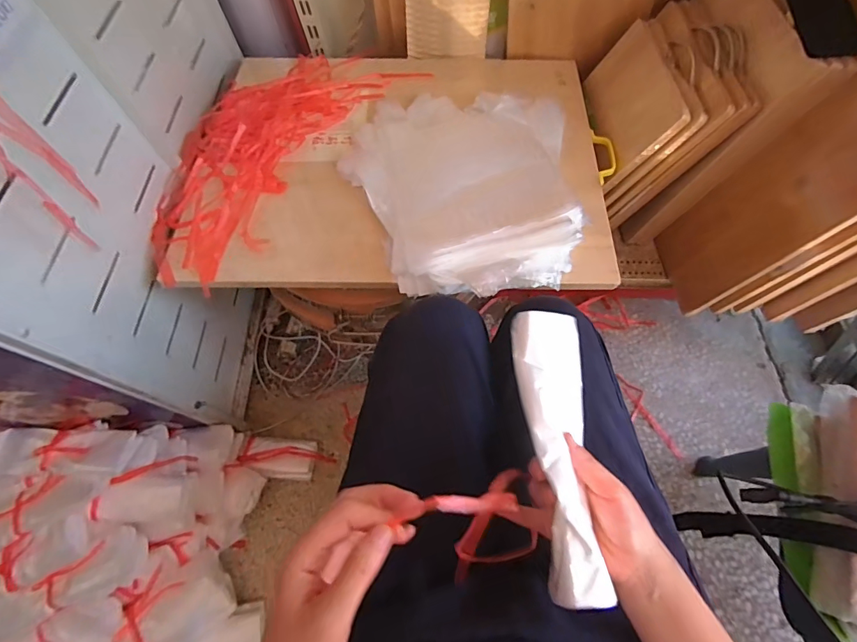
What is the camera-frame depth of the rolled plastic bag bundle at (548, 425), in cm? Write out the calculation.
Edges: (540, 310), (583, 610)
Real size across the view ≈ 26.0 cm
Apparent size = sqrt((583 - 540)^2 + (610 - 310)^2) = 303 px
Focal length ≈ 440 px
Depth = focal length * real size / apparent size = 440 * 26.0 / 303 = 37.8 cm
